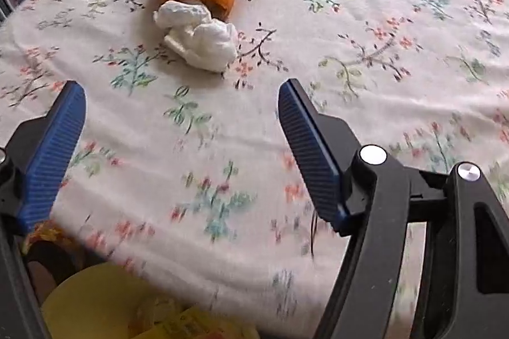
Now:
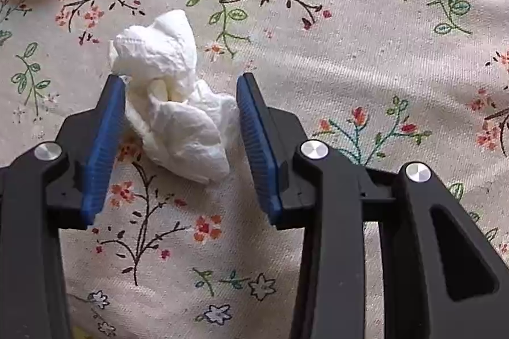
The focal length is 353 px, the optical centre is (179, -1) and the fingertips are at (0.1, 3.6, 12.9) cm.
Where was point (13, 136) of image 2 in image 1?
[176, 160]
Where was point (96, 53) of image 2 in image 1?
[253, 96]
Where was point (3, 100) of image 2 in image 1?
[156, 131]
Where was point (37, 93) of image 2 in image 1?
[200, 125]
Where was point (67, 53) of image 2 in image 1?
[225, 95]
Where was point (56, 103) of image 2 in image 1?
[221, 132]
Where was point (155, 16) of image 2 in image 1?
[297, 71]
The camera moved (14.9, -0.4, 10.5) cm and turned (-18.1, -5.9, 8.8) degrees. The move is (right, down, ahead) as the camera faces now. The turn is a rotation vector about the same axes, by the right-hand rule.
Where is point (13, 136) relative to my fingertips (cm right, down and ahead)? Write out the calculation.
In image 1: (176, 160)
Lens distortion: too large to triangulate
Depth ~ 14.5 cm
Right of the camera ~ -7.9 cm
Down from the camera ~ 6.5 cm
Offset = (right, down, depth) - fingertips = (-7.9, 6.5, 14.5) - (0.1, 3.6, 12.9) = (-8.0, 2.9, 1.6) cm
Between the fingers? no
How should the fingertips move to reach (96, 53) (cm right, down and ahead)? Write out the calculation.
In image 1: (253, 96)
Lens distortion: too large to triangulate
Depth ~ 15.3 cm
Right of the camera = (x - centre x) * depth / focal length = (96 - 179) * 15.3 / 353 = -3.6 cm
Down from the camera = (y - centre y) * depth / focal length = (53 - (-1)) * 15.3 / 353 = 2.3 cm
Offset = (right, down, depth) - fingertips = (-3.6, 2.3, 15.3) - (0.1, 3.6, 12.9) = (-3.7, -1.3, 2.4) cm
Between the fingers? no
